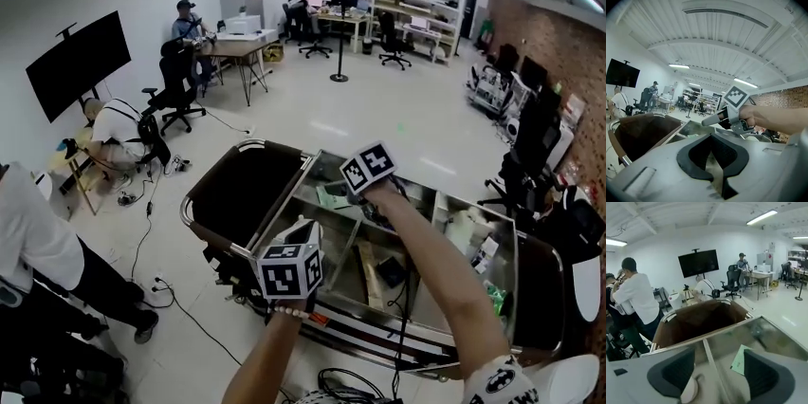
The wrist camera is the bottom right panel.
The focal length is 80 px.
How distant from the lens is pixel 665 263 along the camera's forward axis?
271.0 centimetres

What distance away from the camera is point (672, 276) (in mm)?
2926

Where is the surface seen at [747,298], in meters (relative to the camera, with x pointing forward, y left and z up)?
(2.700, -1.396, 0.157)

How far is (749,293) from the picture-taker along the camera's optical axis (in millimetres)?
2986

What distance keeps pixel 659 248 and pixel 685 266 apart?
1.135m

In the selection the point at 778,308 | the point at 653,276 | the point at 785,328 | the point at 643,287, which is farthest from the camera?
the point at 653,276

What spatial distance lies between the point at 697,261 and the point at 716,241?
1.027 metres

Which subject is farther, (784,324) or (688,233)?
(688,233)

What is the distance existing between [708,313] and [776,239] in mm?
5005

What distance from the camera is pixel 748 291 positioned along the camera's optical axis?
318.7 centimetres

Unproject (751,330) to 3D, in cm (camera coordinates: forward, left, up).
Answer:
(28.4, -16.6, -10.6)

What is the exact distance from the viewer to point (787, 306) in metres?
1.802

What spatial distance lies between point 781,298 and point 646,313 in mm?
3439

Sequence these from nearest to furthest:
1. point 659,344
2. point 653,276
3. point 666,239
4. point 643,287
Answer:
point 659,344, point 643,287, point 666,239, point 653,276

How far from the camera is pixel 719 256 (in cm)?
286.9

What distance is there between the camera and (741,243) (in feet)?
9.098

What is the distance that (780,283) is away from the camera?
317.5 cm

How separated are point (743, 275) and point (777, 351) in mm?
3301

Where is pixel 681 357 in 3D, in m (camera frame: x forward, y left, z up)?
(0.065, 0.023, -0.047)

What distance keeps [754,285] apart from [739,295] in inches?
53.95

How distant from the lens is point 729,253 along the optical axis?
287.3 centimetres

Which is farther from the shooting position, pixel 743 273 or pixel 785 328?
pixel 743 273

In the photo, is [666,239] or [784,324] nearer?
[784,324]
